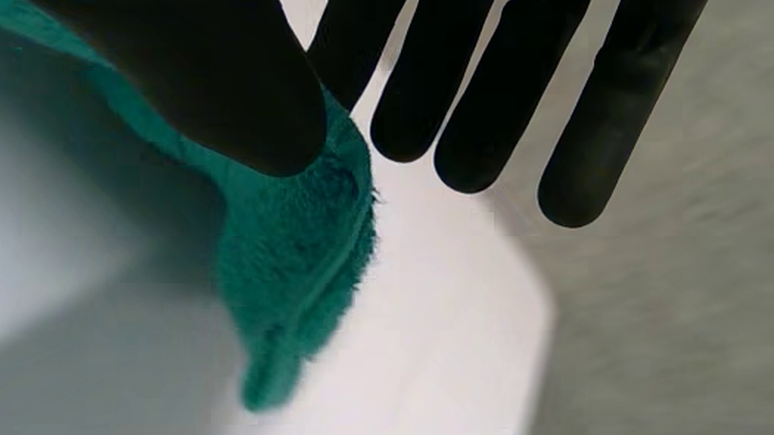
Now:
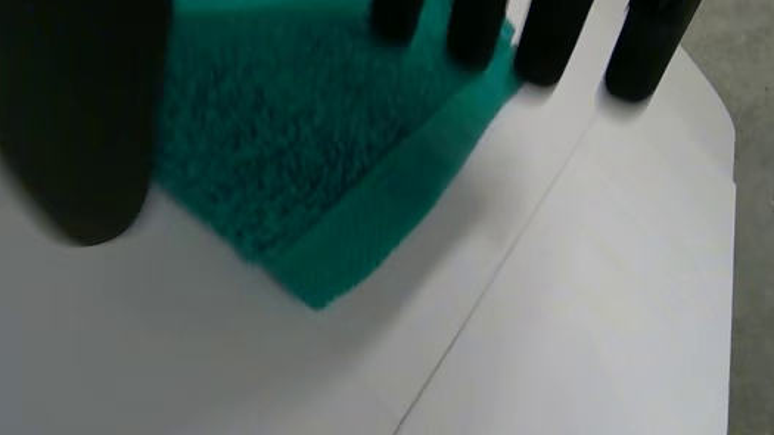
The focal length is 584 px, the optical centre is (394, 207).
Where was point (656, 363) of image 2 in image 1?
out of view
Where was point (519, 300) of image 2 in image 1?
out of view
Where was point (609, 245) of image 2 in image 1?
out of view
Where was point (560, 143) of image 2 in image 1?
[394, 384]
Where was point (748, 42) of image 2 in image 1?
[561, 249]
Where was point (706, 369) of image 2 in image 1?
out of view
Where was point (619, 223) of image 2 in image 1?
out of view
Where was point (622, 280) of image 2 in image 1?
out of view
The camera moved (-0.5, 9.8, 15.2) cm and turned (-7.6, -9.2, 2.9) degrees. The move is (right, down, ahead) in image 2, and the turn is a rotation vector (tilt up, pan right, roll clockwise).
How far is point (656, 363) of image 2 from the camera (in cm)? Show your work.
In image 1: out of view, so can't triangulate
Depth by eye ≈ 23.2 cm
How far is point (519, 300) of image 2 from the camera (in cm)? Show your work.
In image 1: out of view, so can't triangulate
Depth by eye ≈ 19.5 cm
